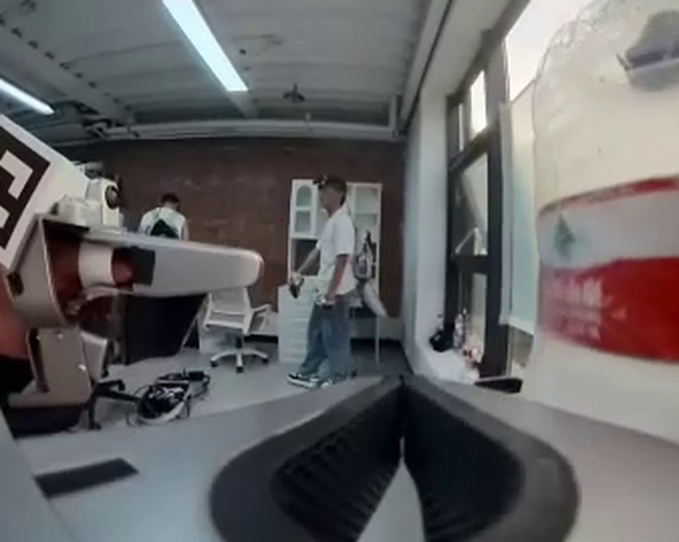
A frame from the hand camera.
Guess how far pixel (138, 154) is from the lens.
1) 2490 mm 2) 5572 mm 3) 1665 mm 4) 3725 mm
4
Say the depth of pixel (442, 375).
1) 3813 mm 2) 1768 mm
2
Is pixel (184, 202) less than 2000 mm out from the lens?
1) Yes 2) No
2
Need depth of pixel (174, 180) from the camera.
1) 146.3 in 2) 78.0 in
1
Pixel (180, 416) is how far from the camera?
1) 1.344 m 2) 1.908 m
2
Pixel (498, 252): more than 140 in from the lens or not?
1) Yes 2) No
2
